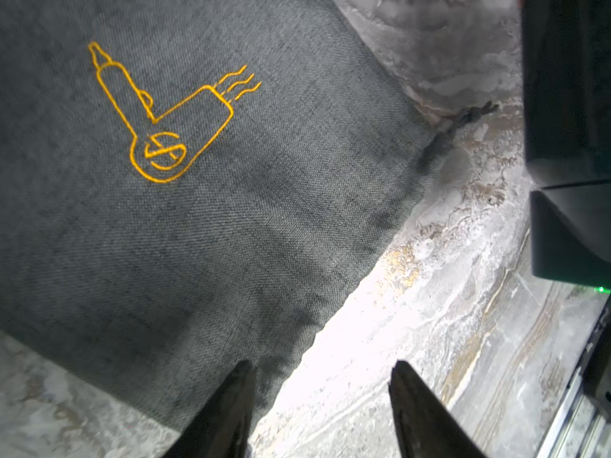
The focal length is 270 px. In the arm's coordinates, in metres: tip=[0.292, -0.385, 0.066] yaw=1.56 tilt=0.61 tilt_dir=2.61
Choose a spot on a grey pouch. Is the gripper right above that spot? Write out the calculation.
Grey pouch: pixel (196, 207)
Going straight down, the gripper lands at: (293, 332)
Offset right in the picture ≈ -0.048 m
Offset up in the picture ≈ 0.060 m
Picture right, in the arm's axes = (cos(yaw), sin(yaw)) = (cos(1.56), sin(1.56)) = (0.011, 1.000)
Picture up, in the arm's axes = (-sin(yaw), cos(yaw)) = (-1.000, 0.011)
Move = offset right * picture right + offset up * picture up = -0.048 * (0.011, 1.000) + 0.060 * (-1.000, 0.011) = (-0.061, -0.047) m
Target = tip + move = (0.292, -0.385) + (-0.061, -0.047) = (0.231, -0.432) m
Distance to move = sqrt((-0.061)^2 + (-0.047)^2) = 0.077 m
Lined up (within 0.02 m)? 0.077 >= 0.02, so no
